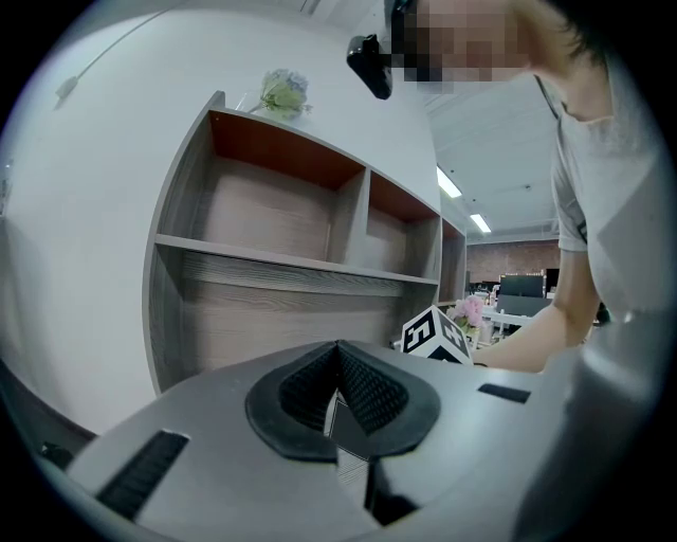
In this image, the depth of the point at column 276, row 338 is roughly 33.7 cm.
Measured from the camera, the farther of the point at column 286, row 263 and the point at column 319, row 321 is the point at column 319, row 321.
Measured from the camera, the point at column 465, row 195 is 249.5 cm away.
